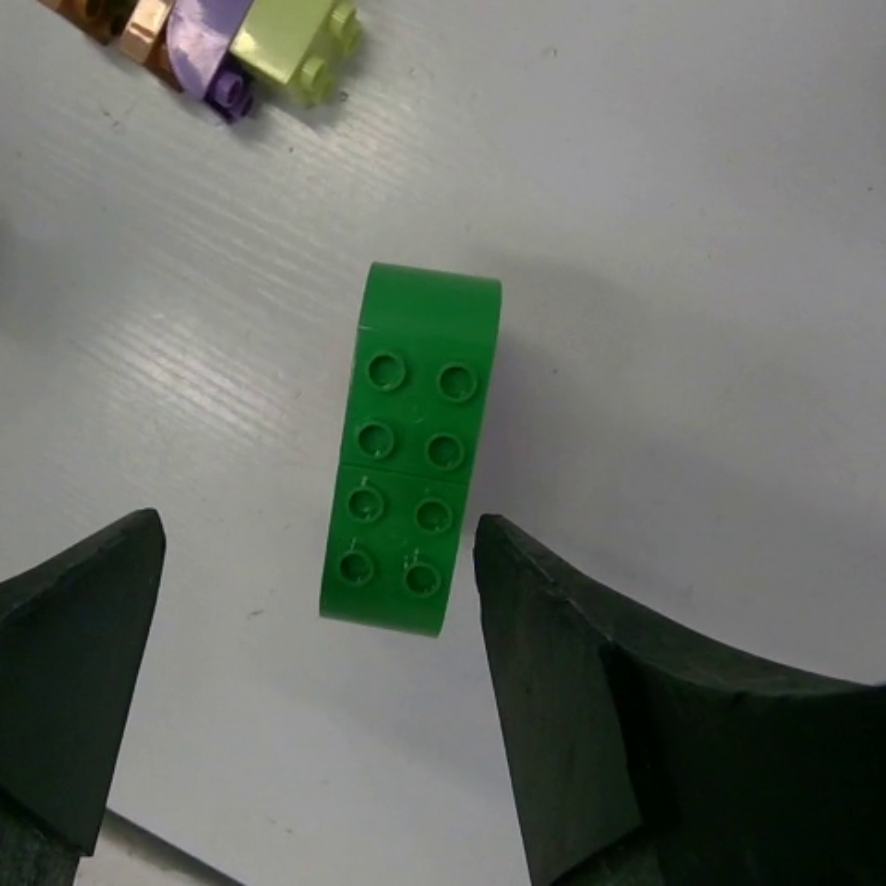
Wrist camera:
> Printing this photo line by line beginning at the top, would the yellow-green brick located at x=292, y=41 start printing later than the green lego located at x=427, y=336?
no
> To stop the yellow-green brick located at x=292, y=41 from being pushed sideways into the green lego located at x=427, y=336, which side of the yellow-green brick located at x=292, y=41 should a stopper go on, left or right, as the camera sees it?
right
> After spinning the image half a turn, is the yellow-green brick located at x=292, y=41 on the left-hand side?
no
